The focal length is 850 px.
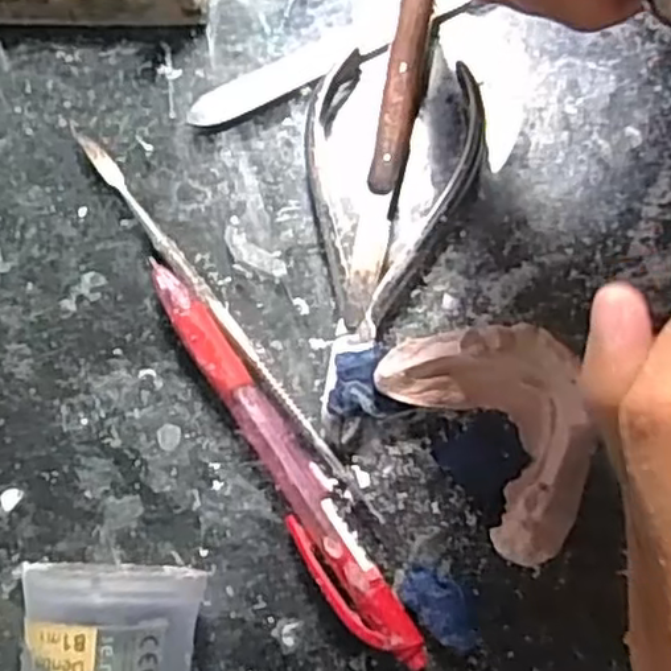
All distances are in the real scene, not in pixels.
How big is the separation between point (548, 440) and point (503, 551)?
0.120 ft

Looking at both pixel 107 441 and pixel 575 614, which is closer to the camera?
pixel 575 614

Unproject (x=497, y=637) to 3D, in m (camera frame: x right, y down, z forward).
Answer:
(0.045, 0.083, 0.228)

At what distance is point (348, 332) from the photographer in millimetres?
249

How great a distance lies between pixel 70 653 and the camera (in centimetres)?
19.7

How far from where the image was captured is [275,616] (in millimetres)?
235

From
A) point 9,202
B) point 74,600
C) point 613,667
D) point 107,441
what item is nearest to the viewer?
point 74,600

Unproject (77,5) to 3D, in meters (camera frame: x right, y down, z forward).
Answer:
(-0.083, -0.107, 0.291)

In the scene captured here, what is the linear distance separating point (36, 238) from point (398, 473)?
136 millimetres

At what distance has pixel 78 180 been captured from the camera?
28.3 centimetres

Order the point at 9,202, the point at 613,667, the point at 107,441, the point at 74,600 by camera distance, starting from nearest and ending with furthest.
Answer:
the point at 74,600, the point at 613,667, the point at 107,441, the point at 9,202

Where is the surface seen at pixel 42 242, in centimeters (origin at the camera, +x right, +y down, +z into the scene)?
(-9.2, -2.9, 27.7)

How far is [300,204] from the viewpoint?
0.27m

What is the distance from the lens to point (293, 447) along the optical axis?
24.5 cm

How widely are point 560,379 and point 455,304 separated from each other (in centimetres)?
4.3

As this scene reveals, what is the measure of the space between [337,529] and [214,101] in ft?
0.47

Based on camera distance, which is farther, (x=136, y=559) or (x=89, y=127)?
(x=89, y=127)

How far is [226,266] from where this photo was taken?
0.27 metres

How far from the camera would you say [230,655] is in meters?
0.23

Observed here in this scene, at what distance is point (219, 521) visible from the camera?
0.805 ft

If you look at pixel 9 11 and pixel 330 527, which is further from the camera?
pixel 9 11

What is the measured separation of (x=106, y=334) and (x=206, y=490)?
0.192 ft

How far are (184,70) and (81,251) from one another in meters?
0.07
